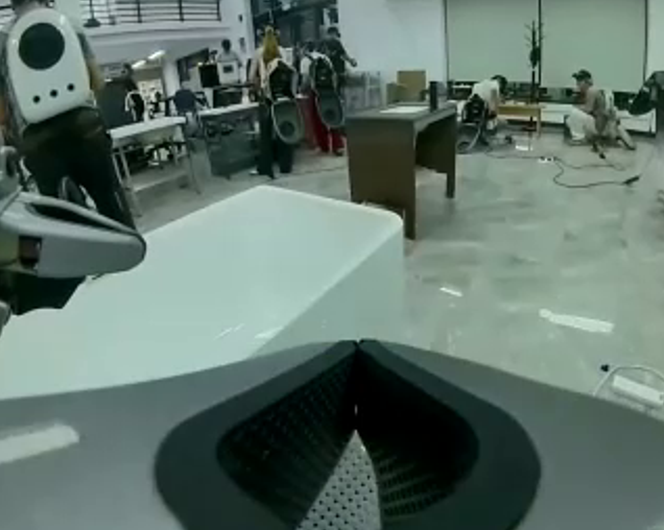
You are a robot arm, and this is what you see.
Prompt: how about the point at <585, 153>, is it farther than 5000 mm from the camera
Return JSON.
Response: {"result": false}

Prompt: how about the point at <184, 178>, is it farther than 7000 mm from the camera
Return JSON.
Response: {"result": false}

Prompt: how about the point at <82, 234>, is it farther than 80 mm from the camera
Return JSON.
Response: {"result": true}

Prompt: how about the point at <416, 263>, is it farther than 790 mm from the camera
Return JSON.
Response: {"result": true}

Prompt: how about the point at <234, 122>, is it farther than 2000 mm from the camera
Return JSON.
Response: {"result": true}

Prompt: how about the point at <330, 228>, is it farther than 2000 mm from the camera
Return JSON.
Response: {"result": false}

